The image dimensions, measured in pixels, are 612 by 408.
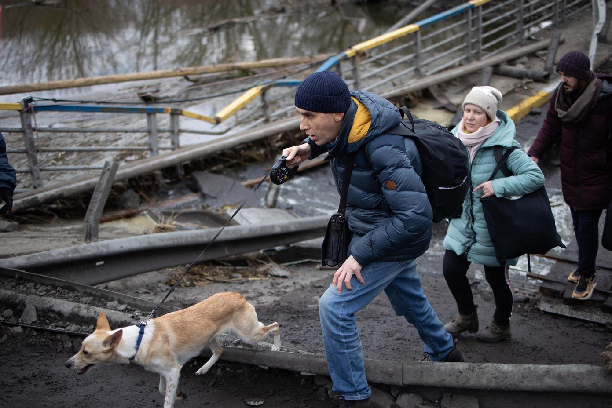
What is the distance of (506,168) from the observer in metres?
4.00

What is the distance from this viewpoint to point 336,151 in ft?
9.99

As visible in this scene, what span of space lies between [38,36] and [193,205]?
13.7 meters

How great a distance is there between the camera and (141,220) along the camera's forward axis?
7.35 metres

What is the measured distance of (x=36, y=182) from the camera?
744 cm

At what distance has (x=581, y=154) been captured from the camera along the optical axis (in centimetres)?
474

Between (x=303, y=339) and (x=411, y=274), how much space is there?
1.46 metres

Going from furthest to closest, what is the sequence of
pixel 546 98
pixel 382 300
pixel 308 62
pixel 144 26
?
pixel 144 26
pixel 308 62
pixel 546 98
pixel 382 300

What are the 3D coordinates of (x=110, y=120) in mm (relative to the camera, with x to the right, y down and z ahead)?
(-3885, -1655, 11601)

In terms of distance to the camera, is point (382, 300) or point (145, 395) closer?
point (145, 395)

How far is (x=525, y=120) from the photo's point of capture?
887cm

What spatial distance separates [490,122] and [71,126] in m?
9.21

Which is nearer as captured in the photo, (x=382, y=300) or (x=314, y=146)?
(x=314, y=146)

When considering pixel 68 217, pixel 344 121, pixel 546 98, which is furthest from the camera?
pixel 546 98

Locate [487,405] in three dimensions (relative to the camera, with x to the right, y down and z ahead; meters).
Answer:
(1.05, 1.17, 3.34)

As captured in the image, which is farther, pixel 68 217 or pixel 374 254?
pixel 68 217

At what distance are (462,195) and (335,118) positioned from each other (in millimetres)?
881

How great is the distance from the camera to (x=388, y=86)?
12735 millimetres

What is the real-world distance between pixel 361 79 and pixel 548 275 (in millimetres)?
5912

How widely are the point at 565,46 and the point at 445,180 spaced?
9.34m

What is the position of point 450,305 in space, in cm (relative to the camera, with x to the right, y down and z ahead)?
(133, 94, 531)

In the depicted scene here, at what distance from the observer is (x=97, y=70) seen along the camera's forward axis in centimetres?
1583

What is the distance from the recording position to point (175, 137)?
833 cm
